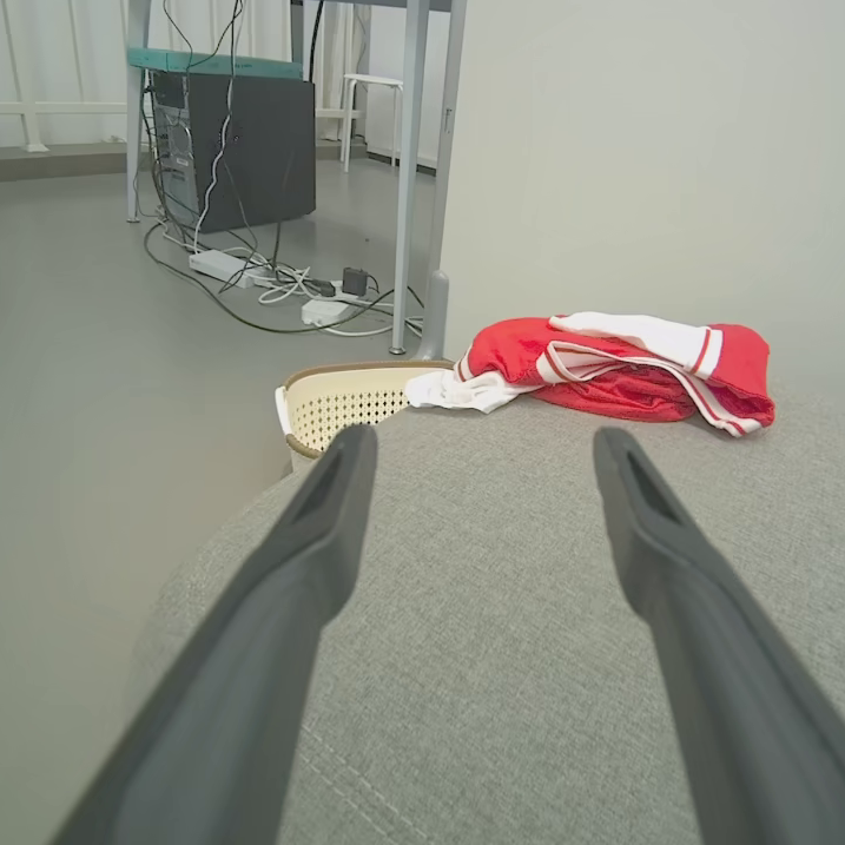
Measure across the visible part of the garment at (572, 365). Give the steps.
Real size: about 21.2 cm
Opposite edges: (463, 355), (766, 383)
Apparent size = sqrt((766 - 463)^2 + (383 - 355)^2) = 304 px
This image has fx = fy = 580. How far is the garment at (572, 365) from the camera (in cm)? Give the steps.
Distance = focal length * real size / apparent size = 580 * 21.2 / 304 = 40.4 cm
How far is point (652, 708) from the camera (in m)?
0.223
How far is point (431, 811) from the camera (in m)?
0.194
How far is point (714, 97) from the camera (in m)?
0.717
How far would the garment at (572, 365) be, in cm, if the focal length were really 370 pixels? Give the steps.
Distance = focal length * real size / apparent size = 370 * 21.2 / 304 = 25.8 cm
